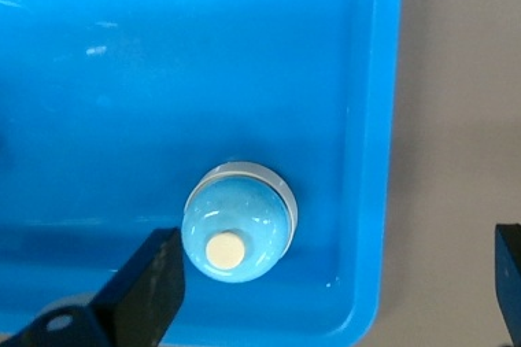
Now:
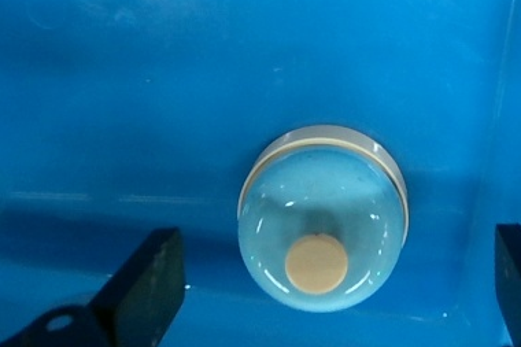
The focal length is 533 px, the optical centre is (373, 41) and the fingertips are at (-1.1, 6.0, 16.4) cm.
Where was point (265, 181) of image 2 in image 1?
[196, 200]
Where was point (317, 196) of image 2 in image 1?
[226, 207]
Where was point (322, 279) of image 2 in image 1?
[230, 260]
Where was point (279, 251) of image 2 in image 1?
[203, 243]
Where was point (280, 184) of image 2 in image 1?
[206, 201]
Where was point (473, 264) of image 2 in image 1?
[346, 247]
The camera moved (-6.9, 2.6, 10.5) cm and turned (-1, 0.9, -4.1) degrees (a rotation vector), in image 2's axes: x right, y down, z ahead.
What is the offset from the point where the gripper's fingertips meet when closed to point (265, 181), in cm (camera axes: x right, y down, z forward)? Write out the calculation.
Match in image 1: (196, 200)
Lens distortion: small
With the camera's turn undone = (196, 200) rotated by (1, -0.9, 4.1) degrees = (177, 177)
Disparity in x = 177 - 265 = -88 px
Pixels from centre = 177 - 373 = -196 px
Depth = (focal length × move right - pixels from centre × move ahead) / disparity = (533 × (-6.9) - (-196) × 10.5) / (-88) = (-3677.7 - (-2058)) / (-88) = -1619.7 / (-88) = 18.4 cm
Right of the camera = (x - centre x) × depth / focal length = (265 - 373) × 18.4 / 533 = -3.7 cm
Down from the camera = (y - centre y) × depth / focal length = (181 - 41) × 18.4 / 533 = 4.8 cm
From the fingertips = (right, down, depth) - fingertips = (-3.7, 4.8, 18.4) - (-1.1, 6.0, 16.4) = (-2.6, -1.2, 2.0) cm
Would the fingertips close on that exact spot? no
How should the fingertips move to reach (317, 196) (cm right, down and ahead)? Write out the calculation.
Match in image 1: (226, 207)
Lens distortion: small
With the camera's turn undone = (226, 207) rotated by (1, -0.9, 4.1) degrees = (207, 186)
Disparity in x = 207 - 317 = -110 px
Pixels from centre = 207 - 373 = -166 px
Depth = (focal length × move right - pixels from centre × move ahead) / disparity = (533 × (-6.9) - (-166) × 10.5) / (-110) = (-3677.7 - (-1743)) / (-110) = -1934.7 / (-110) = 17.6 cm
Right of the camera = (x - centre x) × depth / focal length = (317 - 373) × 17.6 / 533 = -1.8 cm
Down from the camera = (y - centre y) × depth / focal length = (196 - 41) × 17.6 / 533 = 5.1 cm
From the fingertips = (right, down, depth) - fingertips = (-1.8, 5.1, 17.6) - (-1.1, 6.0, 16.4) = (-0.7, -0.9, 1.2) cm
Would the fingertips close on that exact spot? maybe
